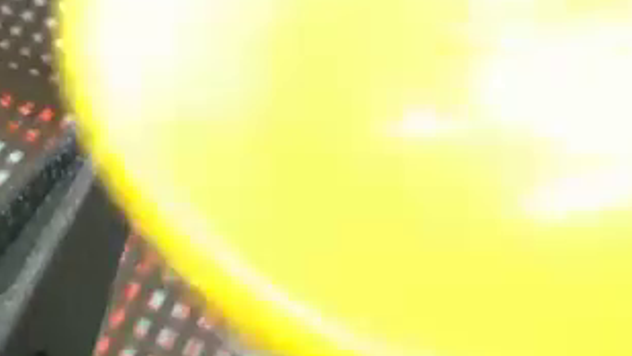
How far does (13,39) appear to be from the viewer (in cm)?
28.2

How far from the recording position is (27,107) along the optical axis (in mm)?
306

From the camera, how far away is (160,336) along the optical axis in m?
0.250

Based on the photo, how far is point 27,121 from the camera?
0.301m

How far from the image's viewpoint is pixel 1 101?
30.9cm

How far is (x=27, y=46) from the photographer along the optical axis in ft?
0.923
